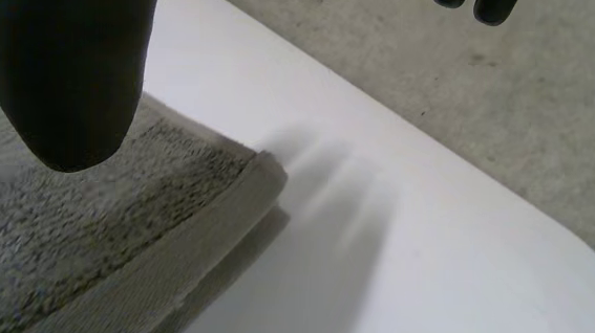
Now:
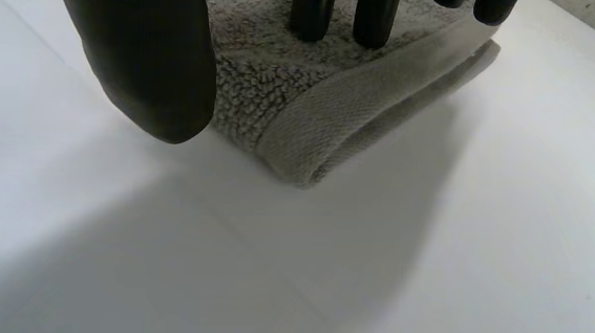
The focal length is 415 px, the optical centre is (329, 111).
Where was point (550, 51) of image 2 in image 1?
[375, 185]
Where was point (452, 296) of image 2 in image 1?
out of view
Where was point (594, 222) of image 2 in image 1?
out of view
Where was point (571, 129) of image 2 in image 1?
[382, 327]
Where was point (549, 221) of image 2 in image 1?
out of view
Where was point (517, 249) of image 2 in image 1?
out of view
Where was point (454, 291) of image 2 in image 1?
out of view
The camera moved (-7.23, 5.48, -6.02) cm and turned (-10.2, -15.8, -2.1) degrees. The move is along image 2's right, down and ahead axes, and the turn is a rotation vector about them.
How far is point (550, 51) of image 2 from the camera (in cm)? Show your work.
In image 1: (375, 185)
Lens distortion: small
With the camera's turn undone = (375, 185) rotated by (10.2, 15.8, 2.1) degrees = (495, 116)
Disparity in y = 116 - 51 = 65 px
Pixels from centre = 116 - 111 = 5 px
Depth = (focal length * move down - pixels from centre * move ahead) / disparity = (415 * 5.48 - 5 * (-6.02)) / 65 = (2274.2 - (-30.1)) / 65 = 2304.3 / 65 = 35.5 cm
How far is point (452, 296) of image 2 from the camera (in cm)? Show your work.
In image 1: out of view, so can't triangulate
Depth ~ 12.4 cm
